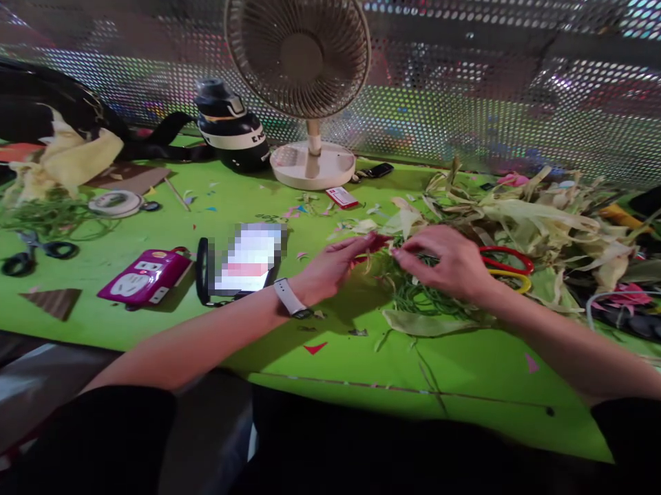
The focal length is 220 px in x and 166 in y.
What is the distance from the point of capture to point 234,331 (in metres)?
0.25

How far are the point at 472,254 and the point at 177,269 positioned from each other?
0.40 meters

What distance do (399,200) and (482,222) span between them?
17.1 centimetres

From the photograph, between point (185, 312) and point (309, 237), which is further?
point (309, 237)

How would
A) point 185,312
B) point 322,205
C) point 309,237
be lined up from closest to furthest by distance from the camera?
point 185,312 < point 309,237 < point 322,205

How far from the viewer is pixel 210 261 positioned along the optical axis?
365 millimetres

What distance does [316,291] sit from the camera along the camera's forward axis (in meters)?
0.26

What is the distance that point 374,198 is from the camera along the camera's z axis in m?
0.46

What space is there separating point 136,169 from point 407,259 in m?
0.62

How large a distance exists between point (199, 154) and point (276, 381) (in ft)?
2.00

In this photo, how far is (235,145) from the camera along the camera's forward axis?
0.43 metres

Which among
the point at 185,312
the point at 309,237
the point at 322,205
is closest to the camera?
the point at 185,312

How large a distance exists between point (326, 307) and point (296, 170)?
377 millimetres

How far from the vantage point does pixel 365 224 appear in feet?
1.12

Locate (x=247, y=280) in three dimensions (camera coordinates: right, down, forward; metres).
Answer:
(-0.126, 0.067, 0.345)

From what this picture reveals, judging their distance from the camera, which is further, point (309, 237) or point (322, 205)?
point (322, 205)

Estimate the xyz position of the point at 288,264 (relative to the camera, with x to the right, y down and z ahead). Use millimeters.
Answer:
(-68, 38, 365)

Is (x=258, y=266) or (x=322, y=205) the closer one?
(x=258, y=266)

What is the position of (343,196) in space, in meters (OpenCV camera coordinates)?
(0.028, -0.140, 0.444)

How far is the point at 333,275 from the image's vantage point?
0.26 metres

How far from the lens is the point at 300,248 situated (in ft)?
1.25

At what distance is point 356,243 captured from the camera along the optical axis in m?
0.27

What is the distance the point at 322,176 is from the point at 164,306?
1.304 feet
